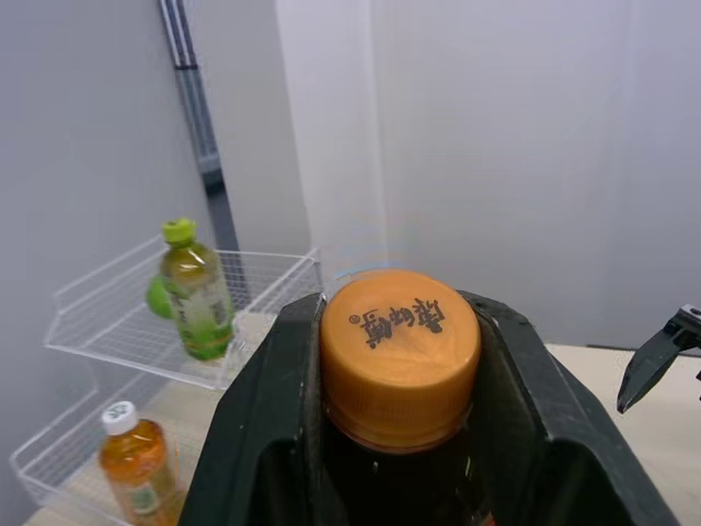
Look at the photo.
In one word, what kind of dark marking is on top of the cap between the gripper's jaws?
Writing
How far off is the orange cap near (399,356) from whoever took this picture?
About 2.9 in.
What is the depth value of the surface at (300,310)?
About 3.2 in.
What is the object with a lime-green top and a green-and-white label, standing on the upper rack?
A bottle of drink
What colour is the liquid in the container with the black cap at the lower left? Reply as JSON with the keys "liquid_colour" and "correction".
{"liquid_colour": "orange-brown", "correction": "The cap of the container at the lower left is white, not black."}
